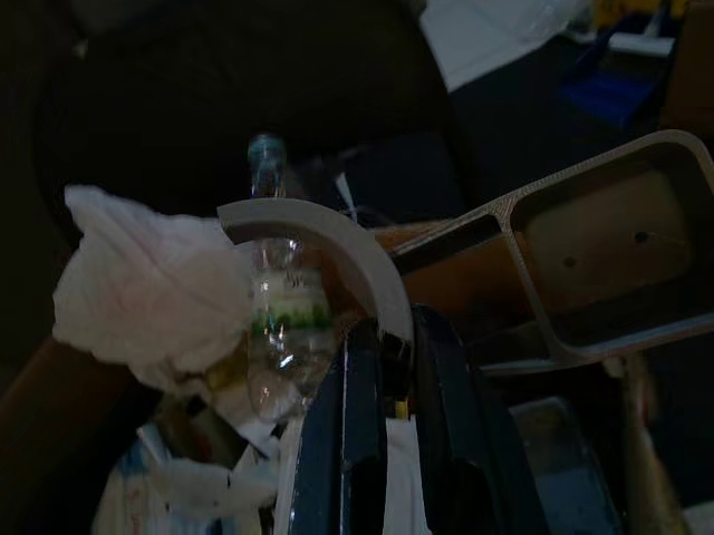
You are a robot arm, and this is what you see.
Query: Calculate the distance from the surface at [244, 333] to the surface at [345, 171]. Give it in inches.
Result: 7.4 inches.
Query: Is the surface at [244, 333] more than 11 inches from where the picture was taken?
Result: Yes.
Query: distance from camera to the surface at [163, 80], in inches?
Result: 17.0 inches.
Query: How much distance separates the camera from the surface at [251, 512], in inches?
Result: 11.4 inches.
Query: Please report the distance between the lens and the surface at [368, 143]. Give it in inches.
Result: 17.1 inches.
